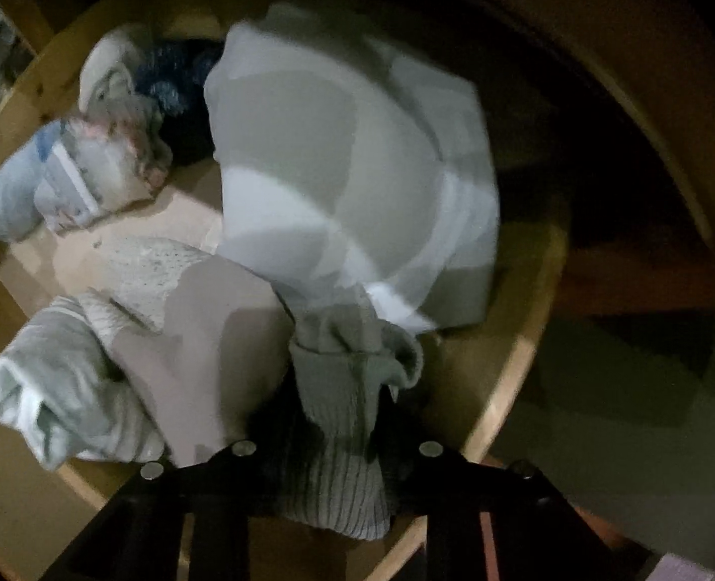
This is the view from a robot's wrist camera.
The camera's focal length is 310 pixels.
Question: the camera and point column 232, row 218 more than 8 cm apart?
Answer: yes

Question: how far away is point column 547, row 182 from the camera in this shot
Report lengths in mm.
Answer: approximately 139 mm

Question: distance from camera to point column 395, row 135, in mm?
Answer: approximately 114 mm

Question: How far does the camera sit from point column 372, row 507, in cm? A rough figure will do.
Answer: approximately 9 cm

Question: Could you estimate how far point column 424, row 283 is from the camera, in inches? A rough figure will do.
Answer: approximately 6 in

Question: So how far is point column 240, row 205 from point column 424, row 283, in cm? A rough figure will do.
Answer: approximately 9 cm

